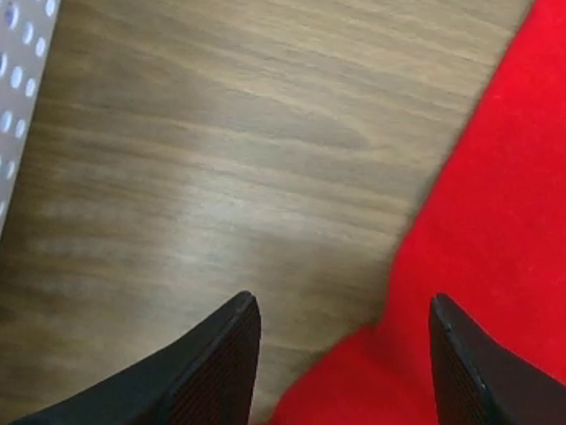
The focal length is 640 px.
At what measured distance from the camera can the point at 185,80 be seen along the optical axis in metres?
0.192

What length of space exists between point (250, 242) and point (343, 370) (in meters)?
0.046

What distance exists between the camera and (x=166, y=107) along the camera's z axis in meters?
0.192

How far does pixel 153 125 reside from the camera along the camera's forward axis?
19.2 cm

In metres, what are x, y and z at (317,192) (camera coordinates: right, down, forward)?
(0.010, -0.006, 0.188)

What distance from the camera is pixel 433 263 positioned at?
0.600ft

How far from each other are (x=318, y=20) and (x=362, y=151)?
1.60 inches

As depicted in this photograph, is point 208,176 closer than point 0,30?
No

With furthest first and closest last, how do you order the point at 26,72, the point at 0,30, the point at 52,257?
the point at 52,257 > the point at 26,72 > the point at 0,30

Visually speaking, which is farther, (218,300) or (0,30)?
(218,300)

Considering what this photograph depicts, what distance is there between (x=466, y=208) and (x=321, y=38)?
0.066 m

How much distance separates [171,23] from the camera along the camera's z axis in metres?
0.192

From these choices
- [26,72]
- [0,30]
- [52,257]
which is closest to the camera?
[0,30]

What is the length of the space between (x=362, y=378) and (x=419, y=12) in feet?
0.358

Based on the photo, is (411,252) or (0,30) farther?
(411,252)

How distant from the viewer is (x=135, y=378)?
0.316 ft

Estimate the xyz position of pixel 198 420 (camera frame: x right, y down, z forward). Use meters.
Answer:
(-0.013, 0.032, 0.100)

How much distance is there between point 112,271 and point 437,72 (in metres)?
0.112

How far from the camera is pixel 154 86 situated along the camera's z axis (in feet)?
0.631

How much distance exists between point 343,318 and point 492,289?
45 mm

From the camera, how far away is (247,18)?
0.190 metres

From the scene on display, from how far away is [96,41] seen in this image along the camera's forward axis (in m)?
0.194

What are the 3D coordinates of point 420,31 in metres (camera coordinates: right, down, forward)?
(0.041, -0.053, 0.185)
